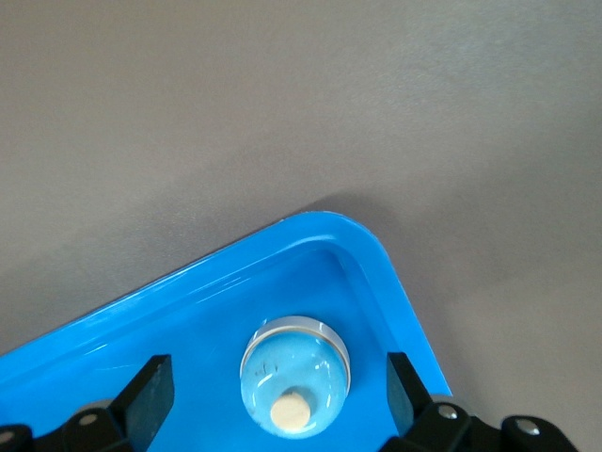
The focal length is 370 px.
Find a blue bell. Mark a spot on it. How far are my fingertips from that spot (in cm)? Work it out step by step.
Where the fingertips would meet: at (279, 360), depth ~ 16.4 cm
Blue bell: at (293, 374), depth ~ 18.5 cm
Ahead = object depth - fingertip depth = 18.5 - 16.4 = 2.1 cm
Right of the fingertips ~ 0.6 cm
Down from the fingertips ~ 1.5 cm
Distance = sqrt(ahead**2 + right**2 + down**2) = sqrt(2.1**2 + 0.6**2 + 1.5**2) = 2.6 cm
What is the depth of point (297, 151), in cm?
20.1
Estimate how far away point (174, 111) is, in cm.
20.3
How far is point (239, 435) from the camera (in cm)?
23.4
